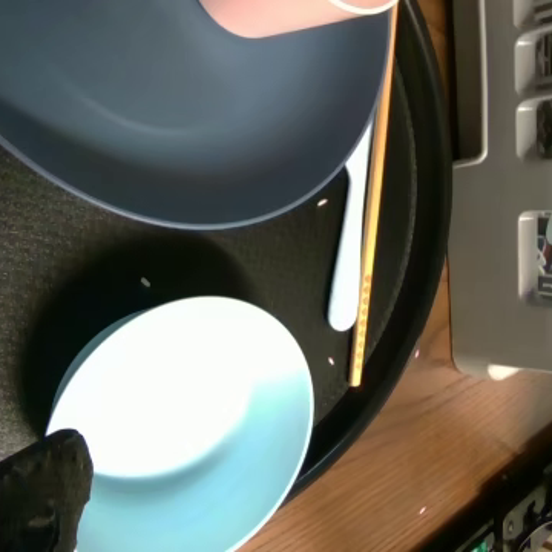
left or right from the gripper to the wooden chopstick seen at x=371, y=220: Right
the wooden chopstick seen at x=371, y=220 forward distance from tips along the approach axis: 222 millimeters
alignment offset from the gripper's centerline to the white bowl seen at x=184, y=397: 70 millimeters left and 92 millimeters down
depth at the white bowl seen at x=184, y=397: 249 millimeters
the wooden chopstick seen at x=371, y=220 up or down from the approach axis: Down
